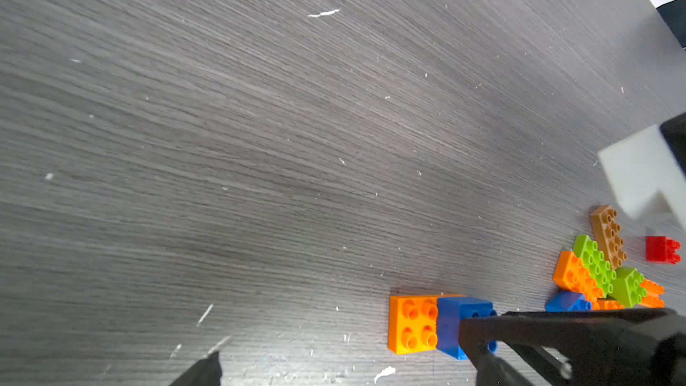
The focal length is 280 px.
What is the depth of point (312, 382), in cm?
15.6
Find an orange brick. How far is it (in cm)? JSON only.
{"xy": [413, 311], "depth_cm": 17.6}
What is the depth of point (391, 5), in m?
0.200
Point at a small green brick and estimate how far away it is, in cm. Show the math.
Position in the image: (584, 249)
Endpoints: (577, 236), (613, 289)
Span in pixels = √((613 - 577)² + (289 - 236)²) = 64 px
True span ≈ 7.1 cm
Distance from the camera = focal length · true span / span in pixels = 280 · 7.1 / 64 = 31.1 cm
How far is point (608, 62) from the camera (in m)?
0.363
